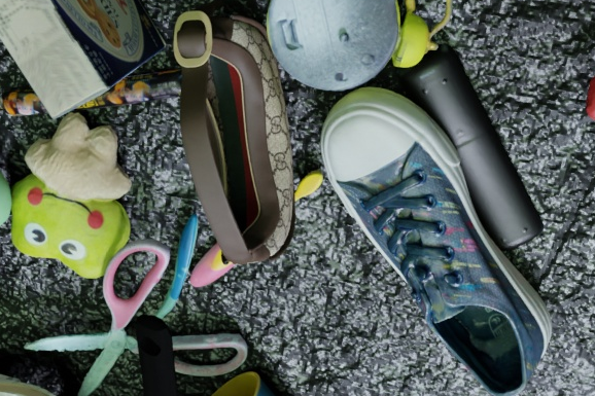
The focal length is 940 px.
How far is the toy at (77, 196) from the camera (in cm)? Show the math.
Edge pixels: (78, 112), (79, 276)
Physical size across the line of sight ≈ 11.8 cm
Size in pixels = √((79 - 78)² + (276 - 112)²) = 164 px
Distance = focal length · physical size / size in pixels = 940 · 11.8 / 164 = 67.6 cm
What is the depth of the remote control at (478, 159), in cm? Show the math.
Edge pixels: (425, 55), (520, 245)
Physical size across the line of sight ≈ 14.3 cm
Size in pixels = √((520 - 425)² + (245 - 55)²) = 212 px
Distance = focal length · physical size / size in pixels = 940 · 14.3 / 212 = 63.4 cm
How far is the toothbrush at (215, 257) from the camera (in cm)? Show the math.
Edge pixels: (191, 285), (321, 170)
Physical size across the line of sight ≈ 12.6 cm
Size in pixels = √((321 - 191)² + (285 - 170)²) = 174 px
Distance = focal length · physical size / size in pixels = 940 · 12.6 / 174 = 68.1 cm
